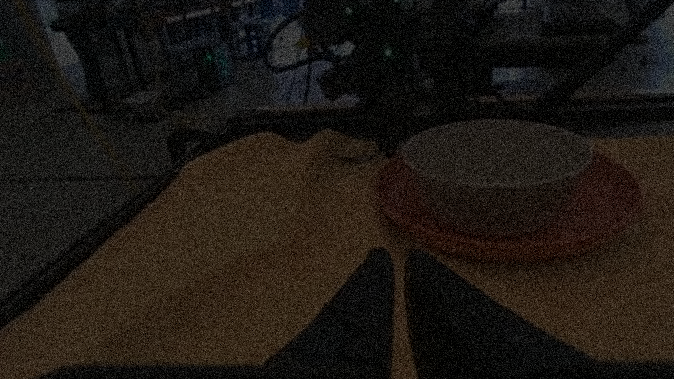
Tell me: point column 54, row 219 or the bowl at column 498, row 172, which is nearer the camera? the bowl at column 498, row 172
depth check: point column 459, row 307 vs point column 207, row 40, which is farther point column 207, row 40
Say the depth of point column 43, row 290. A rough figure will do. 0.42 meters
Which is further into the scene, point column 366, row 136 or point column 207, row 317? point column 366, row 136
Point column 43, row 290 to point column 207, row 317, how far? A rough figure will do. 0.18 meters
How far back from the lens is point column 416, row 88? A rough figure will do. 0.53 meters
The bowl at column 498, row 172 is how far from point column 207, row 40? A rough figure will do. 5.08 meters
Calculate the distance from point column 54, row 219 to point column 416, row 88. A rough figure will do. 2.76 meters
